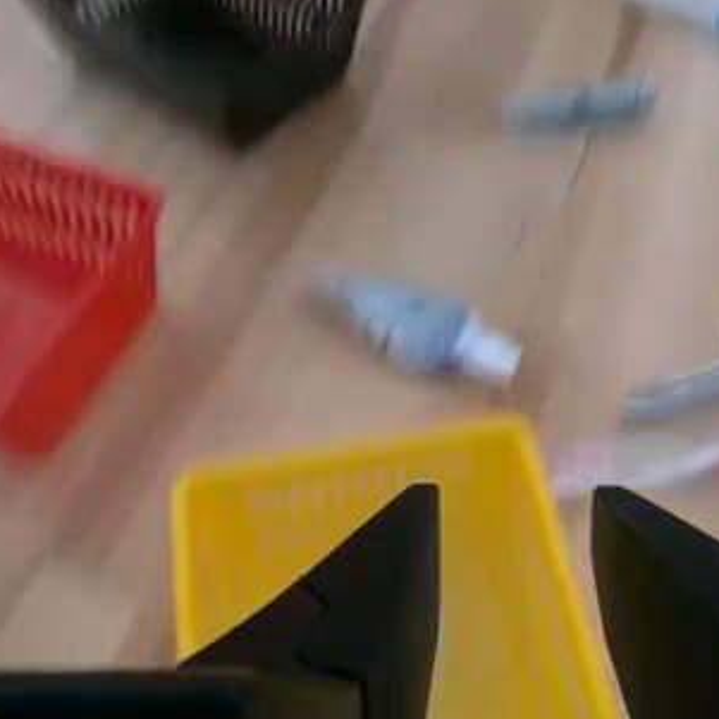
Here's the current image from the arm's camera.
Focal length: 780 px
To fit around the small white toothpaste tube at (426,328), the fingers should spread 0.03 metres.
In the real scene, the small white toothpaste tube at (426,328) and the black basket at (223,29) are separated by 0.24 metres, point to point.
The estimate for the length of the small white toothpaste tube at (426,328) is 0.09 metres.
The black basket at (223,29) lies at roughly 0.43 metres from the camera.
